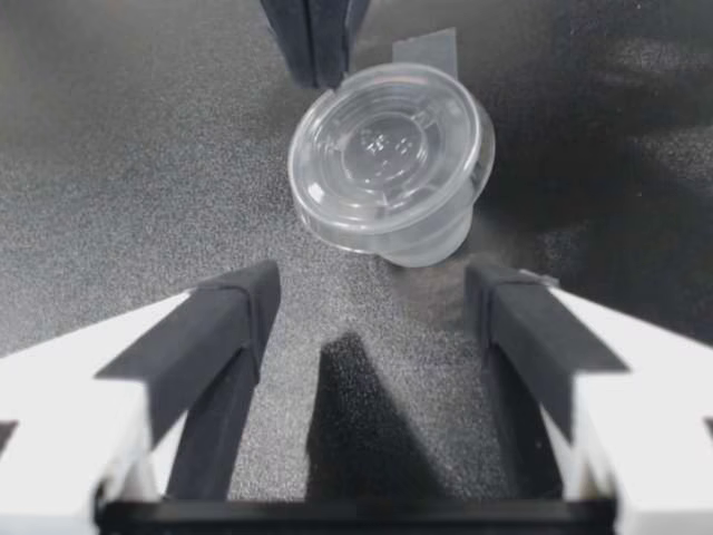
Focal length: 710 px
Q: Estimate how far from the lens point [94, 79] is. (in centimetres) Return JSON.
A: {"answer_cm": 24.1}
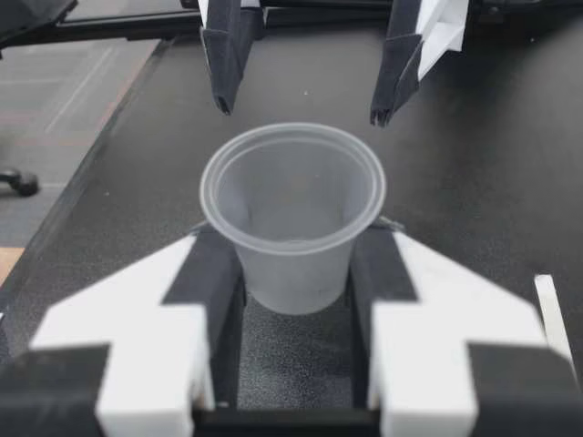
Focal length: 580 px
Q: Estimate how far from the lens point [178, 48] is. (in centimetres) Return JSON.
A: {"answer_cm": 60.0}
